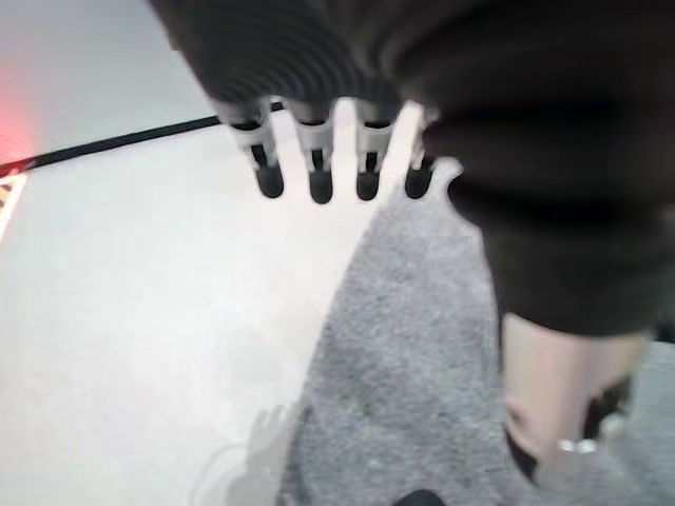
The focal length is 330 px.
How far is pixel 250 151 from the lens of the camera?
0.111 metres

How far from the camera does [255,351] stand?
2.039 feet

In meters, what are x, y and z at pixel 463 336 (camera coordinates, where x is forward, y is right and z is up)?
(0.645, 0.233, -0.121)

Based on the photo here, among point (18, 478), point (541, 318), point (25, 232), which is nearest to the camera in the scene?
point (541, 318)

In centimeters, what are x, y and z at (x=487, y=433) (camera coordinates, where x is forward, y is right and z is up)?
(55.6, 24.1, -26.7)

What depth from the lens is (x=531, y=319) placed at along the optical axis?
0.069 metres

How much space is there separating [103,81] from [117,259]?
47.0cm

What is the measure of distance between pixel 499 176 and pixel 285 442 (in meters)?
0.583

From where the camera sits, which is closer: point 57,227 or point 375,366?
point 375,366

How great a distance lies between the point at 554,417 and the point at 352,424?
49.8cm

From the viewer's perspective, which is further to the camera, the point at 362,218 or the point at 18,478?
the point at 362,218

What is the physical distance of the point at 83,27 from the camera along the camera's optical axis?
0.711m

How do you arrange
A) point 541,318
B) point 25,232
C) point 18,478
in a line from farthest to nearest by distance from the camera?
point 25,232, point 18,478, point 541,318

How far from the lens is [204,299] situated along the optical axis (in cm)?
67.4

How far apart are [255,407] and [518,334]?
1.884ft

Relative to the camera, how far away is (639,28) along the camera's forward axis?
48mm

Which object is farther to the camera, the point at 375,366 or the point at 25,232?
the point at 25,232

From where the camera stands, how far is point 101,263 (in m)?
0.712

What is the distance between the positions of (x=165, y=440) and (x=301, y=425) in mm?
222

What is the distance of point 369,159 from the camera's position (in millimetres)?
213

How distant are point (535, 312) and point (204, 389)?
622 mm

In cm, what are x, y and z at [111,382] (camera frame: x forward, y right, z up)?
(58.5, -41.6, -18.9)

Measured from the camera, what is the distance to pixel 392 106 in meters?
0.075
